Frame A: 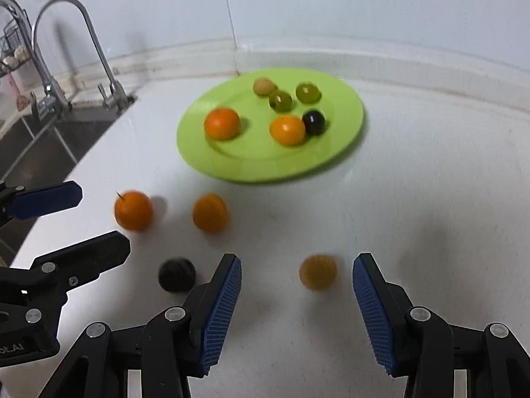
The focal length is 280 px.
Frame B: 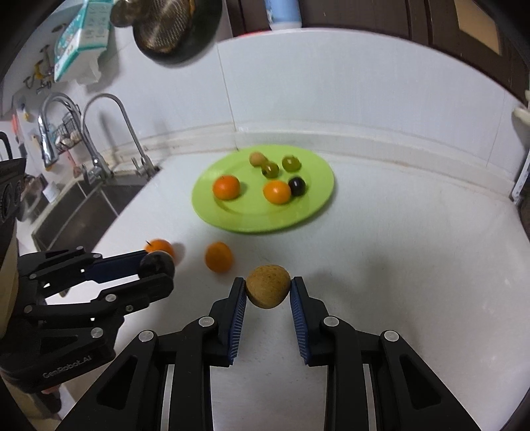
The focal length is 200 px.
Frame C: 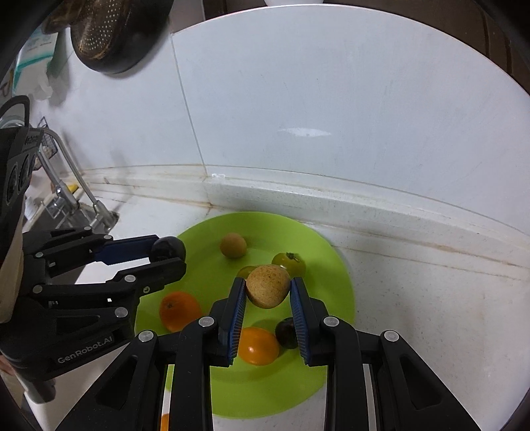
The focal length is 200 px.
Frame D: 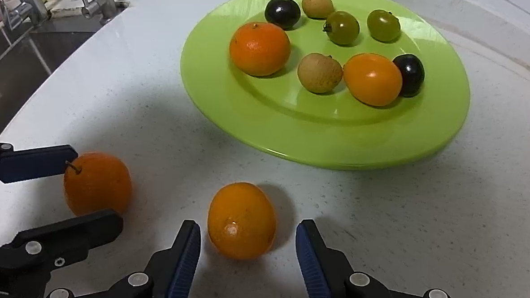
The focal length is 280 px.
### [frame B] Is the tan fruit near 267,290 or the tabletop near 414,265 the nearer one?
The tan fruit.

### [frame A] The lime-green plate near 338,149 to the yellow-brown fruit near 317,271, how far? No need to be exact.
About 12 centimetres.

